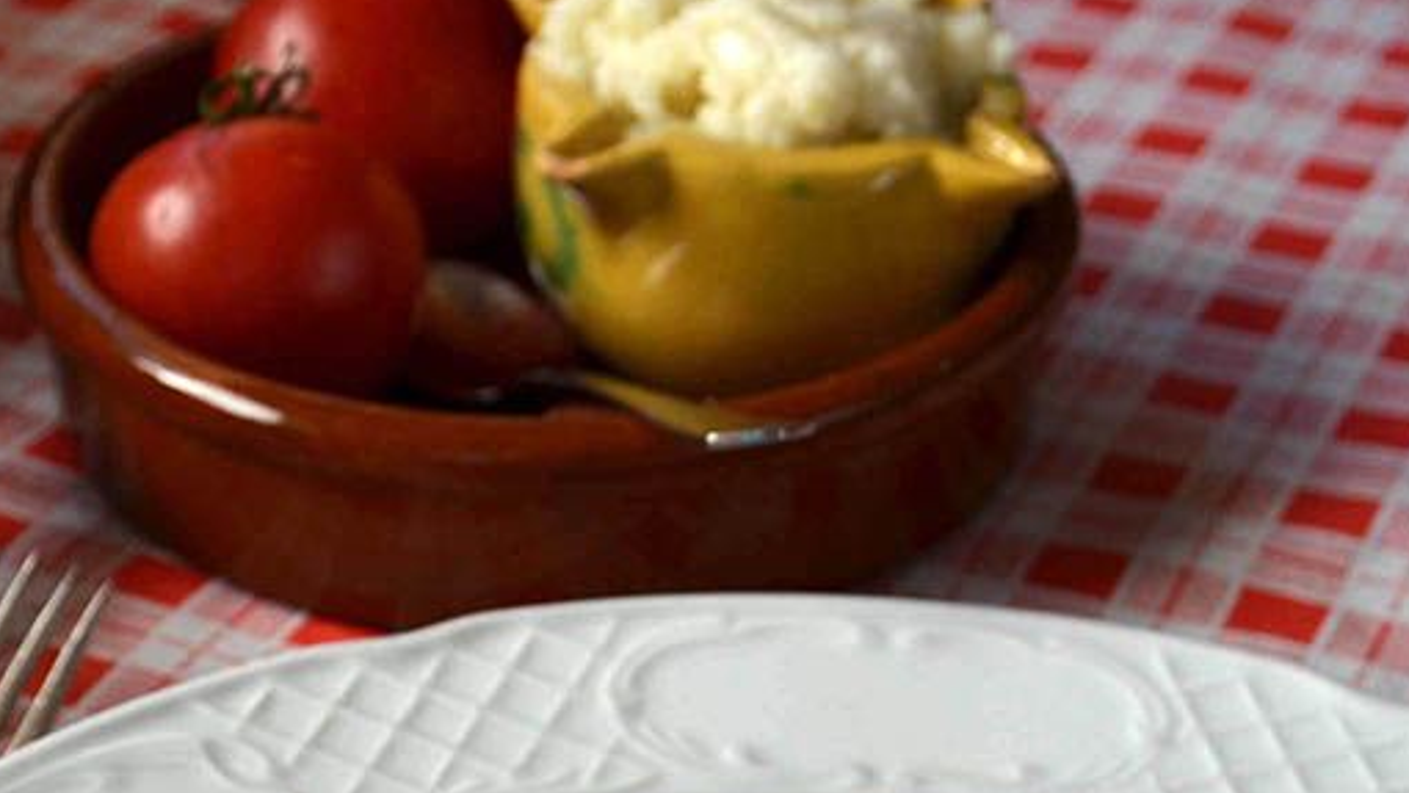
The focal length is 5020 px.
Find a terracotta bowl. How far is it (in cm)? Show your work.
Position in the image: (504, 465)
Endpoints: (64, 385), (984, 487)
Size in pixels = sqrt((984 - 64)^2 + (487 - 385)^2) = 926 px
Actual size ≈ 11.8 cm
Depth = focal length * actual size / size in pixels = 5020 * 11.8 / 926 = 64.0 cm
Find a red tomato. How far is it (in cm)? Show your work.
Position in the image: (266, 252)
Endpoints: (106, 194), (415, 302)
Size in pixels = sqrt((415 - 106)^2 + (302 - 194)^2) = 327 px
Actual size ≈ 4.2 cm
Depth = focal length * actual size / size in pixels = 5020 * 4.2 / 327 = 64.5 cm
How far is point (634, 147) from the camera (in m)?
0.641
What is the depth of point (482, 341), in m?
0.664
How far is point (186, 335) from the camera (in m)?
0.650
